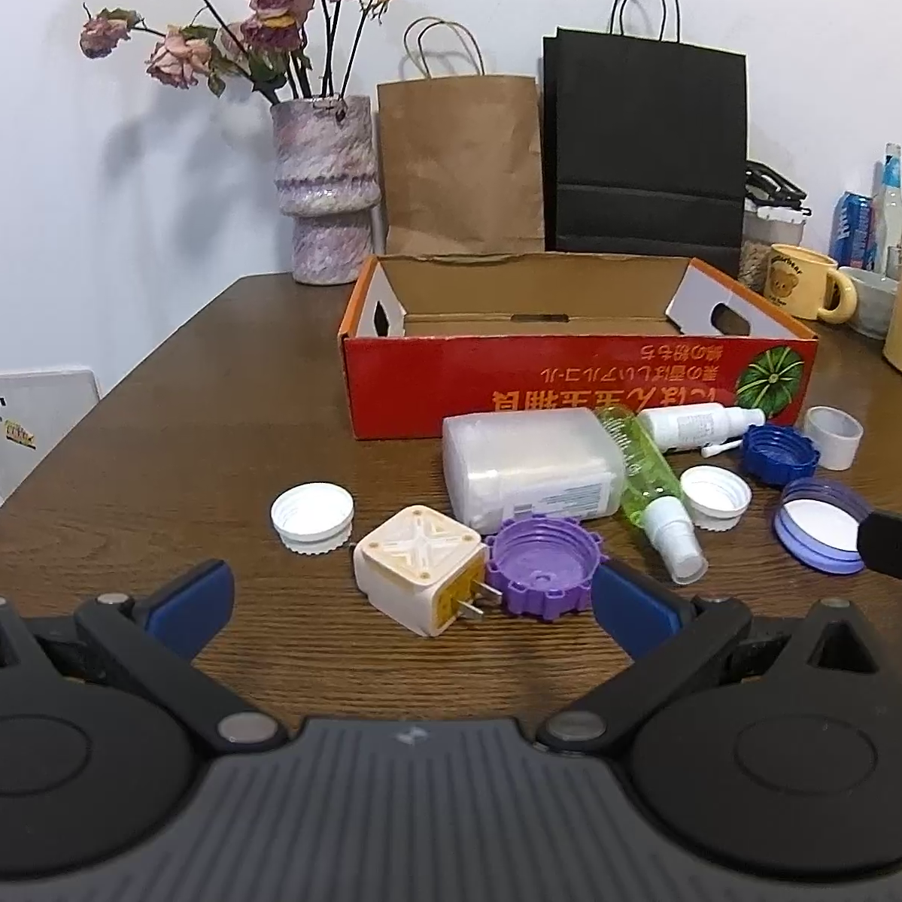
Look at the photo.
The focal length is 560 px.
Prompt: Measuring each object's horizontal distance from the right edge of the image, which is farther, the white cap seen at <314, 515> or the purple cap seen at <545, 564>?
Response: the white cap

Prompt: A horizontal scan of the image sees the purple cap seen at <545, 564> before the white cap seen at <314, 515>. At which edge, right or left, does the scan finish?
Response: left

